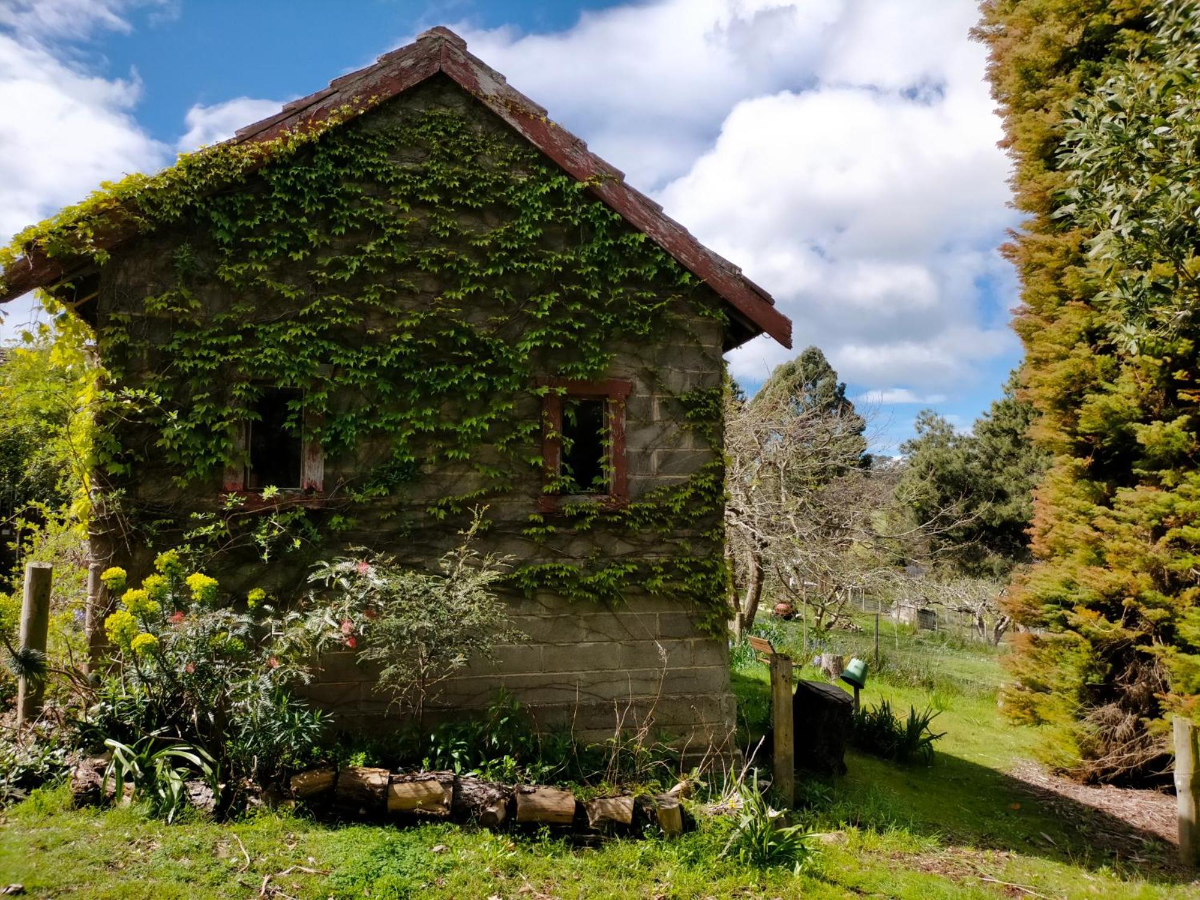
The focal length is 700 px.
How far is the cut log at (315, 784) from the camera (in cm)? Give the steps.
Edges: (289, 789), (335, 777)
Physical size ≈ 37.1 cm
Apparent size = √((335 − 289)² + (789 − 777)²) = 48 px
Depth = focal length × physical size ÷ apparent size = 700 × 37.1 ÷ 48 = 541.0 cm
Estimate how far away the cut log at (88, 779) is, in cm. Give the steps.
Edges: (88, 757), (88, 805)
Physical size ≈ 35.7 cm
Apparent size = 805 − 757 = 48 px
Depth = focal length × physical size ÷ apparent size = 700 × 35.7 ÷ 48 = 520.6 cm
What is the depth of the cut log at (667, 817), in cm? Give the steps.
Edges: (667, 793), (671, 836)
Physical size ≈ 35.9 cm
Apparent size = √((671 − 667)² + (836 − 793)²) = 43 px
Depth = focal length × physical size ÷ apparent size = 700 × 35.9 ÷ 43 = 584.4 cm
